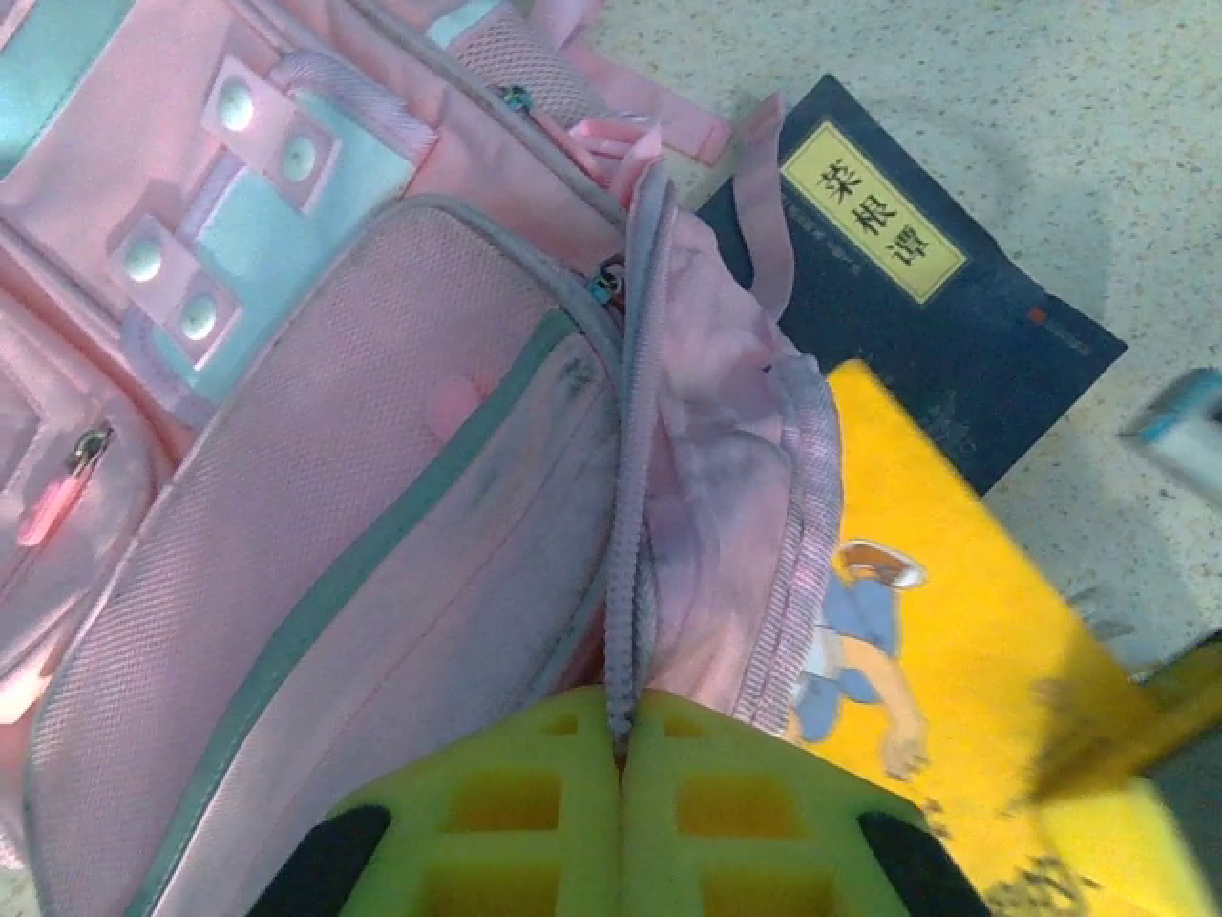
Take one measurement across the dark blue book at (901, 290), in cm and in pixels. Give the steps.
Physical size: about 16.3 cm
Opposite edges: (783, 182), (1049, 426)
Size in the image = sqrt((1049 - 783)^2 + (426 - 182)^2) = 361 px
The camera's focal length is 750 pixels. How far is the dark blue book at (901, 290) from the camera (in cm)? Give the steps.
Distance from the camera = focal length * physical size / size in the image = 750 * 16.3 / 361 = 33.9 cm
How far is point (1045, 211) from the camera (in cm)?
36.0
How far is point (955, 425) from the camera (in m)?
0.333
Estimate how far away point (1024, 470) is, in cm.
33.8
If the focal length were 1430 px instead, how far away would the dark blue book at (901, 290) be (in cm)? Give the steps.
Distance from the camera = focal length * physical size / size in the image = 1430 * 16.3 / 361 = 64.6 cm
